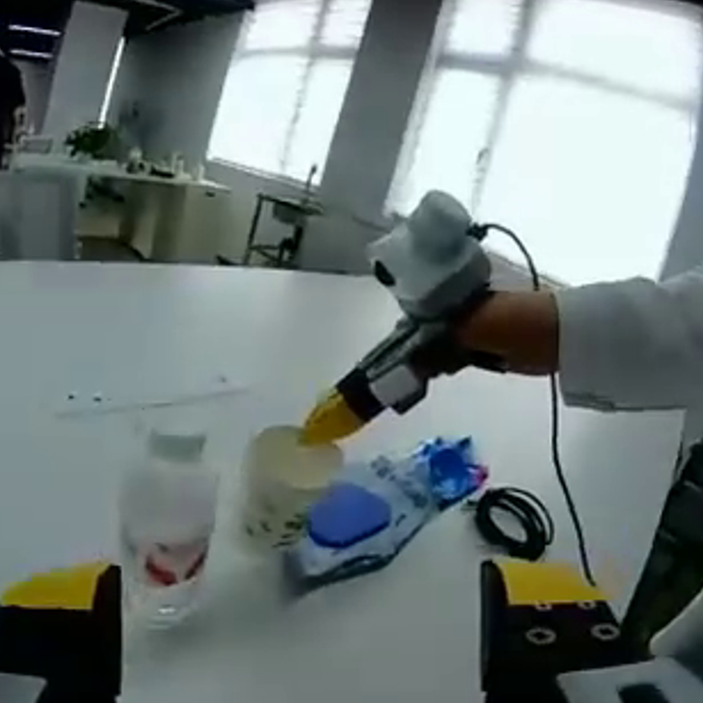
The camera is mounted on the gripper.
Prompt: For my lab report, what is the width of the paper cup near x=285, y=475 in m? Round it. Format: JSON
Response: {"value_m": 0.05}

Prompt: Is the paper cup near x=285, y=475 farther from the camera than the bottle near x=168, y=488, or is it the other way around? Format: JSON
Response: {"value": "paper cup"}

